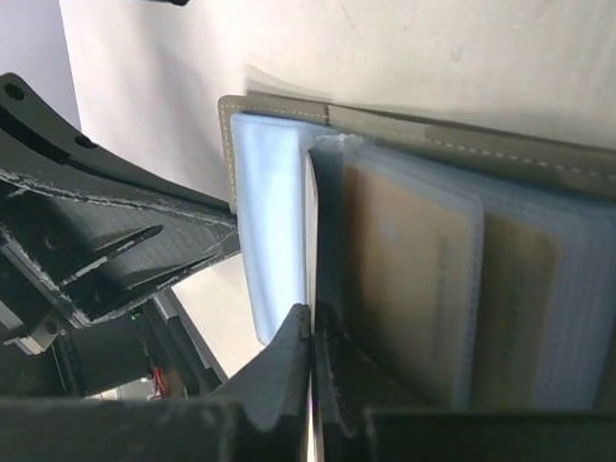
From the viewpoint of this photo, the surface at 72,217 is 201 millimeters away.
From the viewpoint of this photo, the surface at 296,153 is 163 millimeters away.
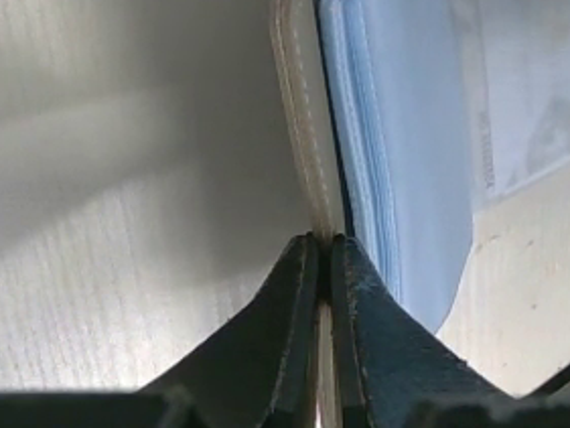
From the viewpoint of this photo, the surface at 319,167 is 144 millimeters away.
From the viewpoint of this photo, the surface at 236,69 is 172 millimeters away.
